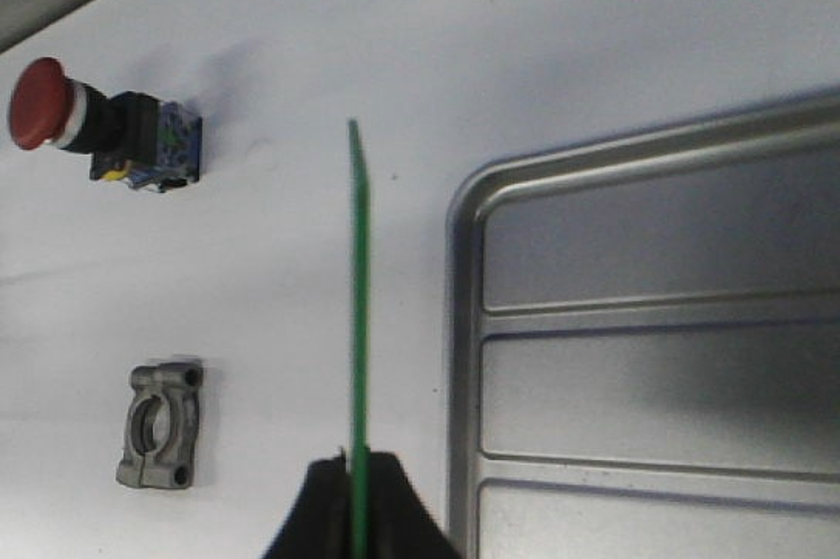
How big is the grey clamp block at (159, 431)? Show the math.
True size: about 5.1 cm
Edges: (152, 486), (169, 364)
Size in pixels = sqrt((169 - 152)^2 + (486 - 364)^2) = 123 px
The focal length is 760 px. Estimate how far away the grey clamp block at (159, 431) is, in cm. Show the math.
Depth = focal length * true size / size in pixels = 760 * 5.1 / 123 = 31.5 cm
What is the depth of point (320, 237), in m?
0.29
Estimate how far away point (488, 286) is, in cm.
23.9
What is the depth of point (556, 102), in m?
0.24
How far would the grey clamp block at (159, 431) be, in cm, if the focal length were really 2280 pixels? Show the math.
Depth = focal length * true size / size in pixels = 2280 * 5.1 / 123 = 94.5 cm
